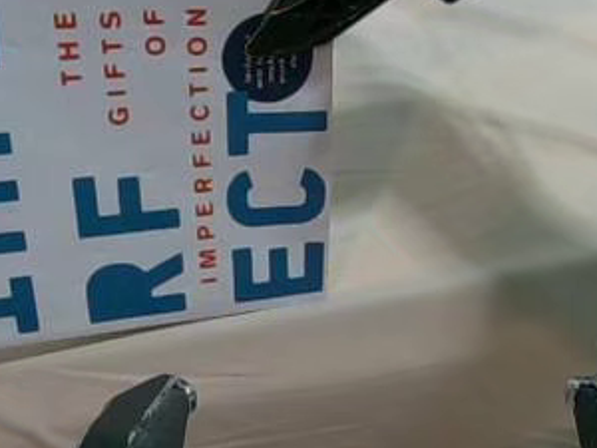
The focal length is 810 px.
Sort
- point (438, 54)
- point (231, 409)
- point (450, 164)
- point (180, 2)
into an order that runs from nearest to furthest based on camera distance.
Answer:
point (180, 2) → point (231, 409) → point (450, 164) → point (438, 54)

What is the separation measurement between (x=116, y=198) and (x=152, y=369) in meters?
0.073

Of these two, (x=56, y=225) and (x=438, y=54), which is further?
(x=438, y=54)

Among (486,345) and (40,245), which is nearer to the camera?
(40,245)

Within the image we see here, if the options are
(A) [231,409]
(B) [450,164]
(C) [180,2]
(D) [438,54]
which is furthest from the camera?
(D) [438,54]

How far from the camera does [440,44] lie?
0.477 metres

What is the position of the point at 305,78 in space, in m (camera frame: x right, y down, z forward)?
(0.003, -0.054, 0.304)

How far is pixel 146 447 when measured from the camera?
91 millimetres

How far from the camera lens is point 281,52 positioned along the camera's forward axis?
294 millimetres

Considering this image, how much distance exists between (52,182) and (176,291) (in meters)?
0.064

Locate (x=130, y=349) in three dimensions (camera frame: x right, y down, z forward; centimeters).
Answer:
(-6.7, 5.0, 32.3)

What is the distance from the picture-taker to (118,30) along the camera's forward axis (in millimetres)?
279

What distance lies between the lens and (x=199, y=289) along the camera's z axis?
0.324 metres

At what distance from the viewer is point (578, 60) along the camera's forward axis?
1.552 ft

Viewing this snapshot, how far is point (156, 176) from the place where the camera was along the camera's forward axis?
0.302 meters

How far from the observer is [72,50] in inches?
10.92

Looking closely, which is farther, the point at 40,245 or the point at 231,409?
the point at 231,409

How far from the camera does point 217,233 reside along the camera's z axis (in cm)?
31.7

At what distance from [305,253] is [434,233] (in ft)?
0.230

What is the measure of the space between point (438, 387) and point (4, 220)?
205 mm

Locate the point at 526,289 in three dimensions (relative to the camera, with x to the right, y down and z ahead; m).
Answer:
(0.103, 0.030, 0.365)

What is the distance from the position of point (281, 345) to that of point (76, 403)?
0.282 feet

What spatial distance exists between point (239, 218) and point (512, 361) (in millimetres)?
155
